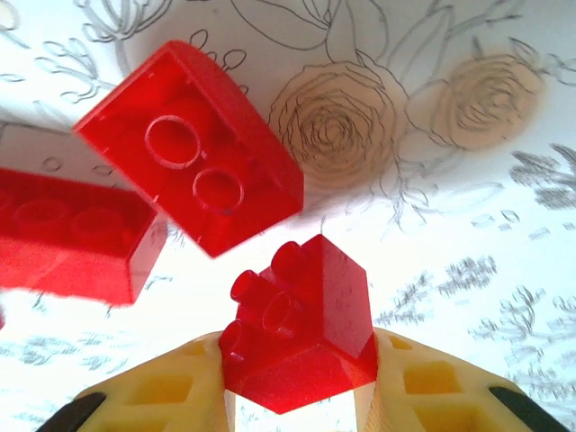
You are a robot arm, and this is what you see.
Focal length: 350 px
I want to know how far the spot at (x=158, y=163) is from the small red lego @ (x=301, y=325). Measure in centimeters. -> 5.1
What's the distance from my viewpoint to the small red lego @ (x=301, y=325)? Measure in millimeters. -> 72
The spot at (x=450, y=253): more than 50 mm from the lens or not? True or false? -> true
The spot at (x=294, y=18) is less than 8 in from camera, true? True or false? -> true
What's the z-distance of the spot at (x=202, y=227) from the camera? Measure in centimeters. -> 9.3
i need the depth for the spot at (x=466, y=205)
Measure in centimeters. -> 11.4
